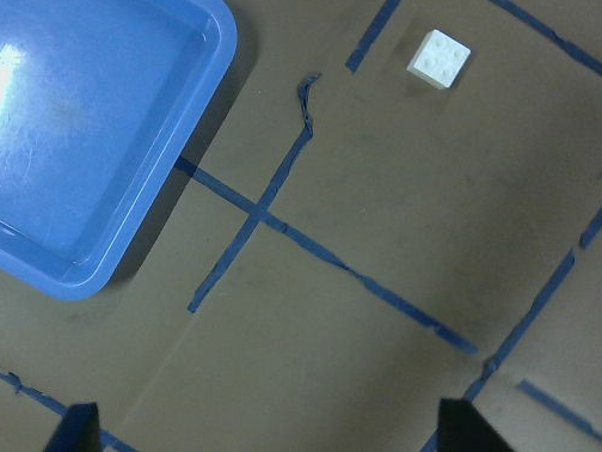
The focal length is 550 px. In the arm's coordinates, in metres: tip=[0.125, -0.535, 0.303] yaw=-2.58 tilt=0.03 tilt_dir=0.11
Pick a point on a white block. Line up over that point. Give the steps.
White block: pixel (441, 55)
Going straight down, the gripper lands at: (251, 255)
Error right in the picture ≈ 0.143 m
Error up in the picture ≈ 0.156 m
Picture right, in the arm's axes = (cos(yaw), sin(yaw)) = (cos(-2.58), sin(-2.58)) = (-0.846, -0.533)
Picture up, in the arm's axes = (-sin(yaw), cos(yaw)) = (0.533, -0.846)
Move = error right × picture right + error up × picture up = 0.143 × (-0.846, -0.533) + 0.156 × (0.533, -0.846) = (-0.038, -0.208) m
Goal = tip + move = (0.125, -0.535) + (-0.038, -0.208) = (0.087, -0.743) m
Length of the move = √((-0.038)² + (-0.208)²) = 0.211 m
Lined up to begin with (within 0.02 m)? 0.211 ≥ 0.02, so no
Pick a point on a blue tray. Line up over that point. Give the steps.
Blue tray: pixel (32, 71)
Going straight down, the gripper lands at: (251, 255)
Error right in the picture ≈ -0.176 m
Error up in the picture ≈ 0.153 m
Picture right, in the arm's axes = (cos(yaw), sin(yaw)) = (cos(-2.58), sin(-2.58)) = (-0.846, -0.533)
Picture up, in the arm's axes = (-sin(yaw), cos(yaw)) = (0.533, -0.846)
Move = error right × picture right + error up × picture up = -0.176 × (-0.846, -0.533) + 0.153 × (0.533, -0.846) = (0.230, -0.036) m
Goal = tip + move = (0.125, -0.535) + (0.230, -0.036) = (0.355, -0.571) m
Length of the move = √(0.230² + (-0.036)²) = 0.233 m
Lined up to begin with (within 0.02 m)? 0.233 ≥ 0.02, so no
